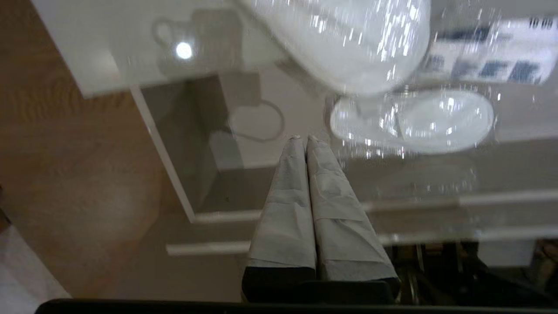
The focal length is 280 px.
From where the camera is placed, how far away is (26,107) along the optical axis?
3.570 feet

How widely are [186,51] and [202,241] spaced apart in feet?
1.01

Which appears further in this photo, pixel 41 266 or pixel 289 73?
pixel 41 266

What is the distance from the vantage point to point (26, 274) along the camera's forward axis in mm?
1493

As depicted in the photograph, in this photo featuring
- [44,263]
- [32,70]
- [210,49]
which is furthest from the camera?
[44,263]

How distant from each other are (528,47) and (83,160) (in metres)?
1.44

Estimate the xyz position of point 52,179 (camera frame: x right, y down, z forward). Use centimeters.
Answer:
(-101.8, 7.1, 126.5)

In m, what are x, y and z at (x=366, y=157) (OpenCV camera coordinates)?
(0.177, -0.011, 0.570)

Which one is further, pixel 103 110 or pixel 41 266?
pixel 41 266

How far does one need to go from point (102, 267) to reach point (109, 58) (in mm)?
1499

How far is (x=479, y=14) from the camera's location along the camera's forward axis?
1.309ft

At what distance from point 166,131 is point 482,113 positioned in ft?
1.73

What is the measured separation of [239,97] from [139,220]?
102.7cm

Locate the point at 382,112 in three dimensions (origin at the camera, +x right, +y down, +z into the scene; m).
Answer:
(0.181, -0.089, 0.496)

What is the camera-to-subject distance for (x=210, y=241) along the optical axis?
1.562 feet

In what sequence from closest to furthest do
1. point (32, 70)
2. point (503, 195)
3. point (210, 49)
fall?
point (210, 49) → point (503, 195) → point (32, 70)

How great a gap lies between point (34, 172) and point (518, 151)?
170.3 cm

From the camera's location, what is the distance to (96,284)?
1495mm

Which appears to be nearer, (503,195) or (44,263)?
(503,195)

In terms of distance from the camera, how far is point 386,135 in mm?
506

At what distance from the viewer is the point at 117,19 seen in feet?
0.99

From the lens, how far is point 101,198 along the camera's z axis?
128.2cm

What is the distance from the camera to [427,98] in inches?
18.84
